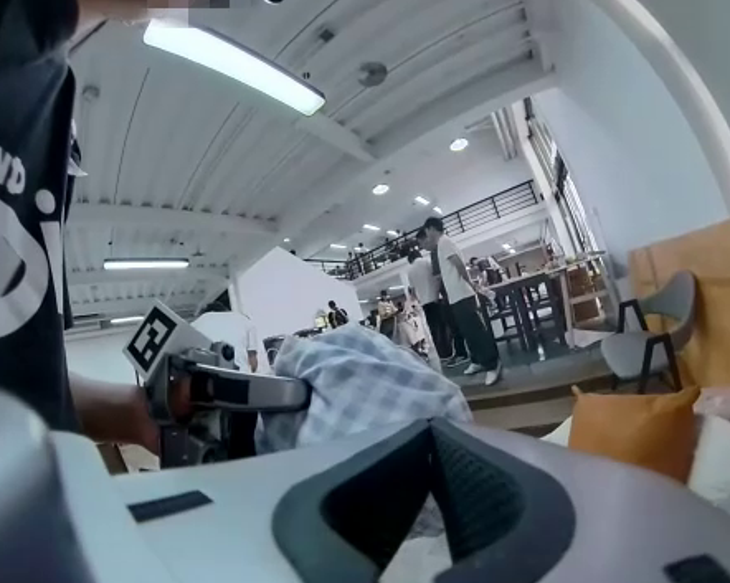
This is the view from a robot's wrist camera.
(1) In terms of distance from the camera, does the spot at <352, 383> exceed point <631, 309>? Return a boolean.
Solution: false
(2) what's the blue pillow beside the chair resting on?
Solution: the pillow near the chair is actually orange, not blue.
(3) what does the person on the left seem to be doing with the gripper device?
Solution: handling a checkered cloth
(4) Give the depth of point <554, 283> relative to the camera. Report lengths in centimetres. Leave out the unit.
Solution: 197.9
(5) What depth would a depth sensor at the camera report for point <628, 142> in centimetres? Leave out the unit.
Solution: 83.5
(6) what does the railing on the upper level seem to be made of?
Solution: it looks like it's made of dark metal.
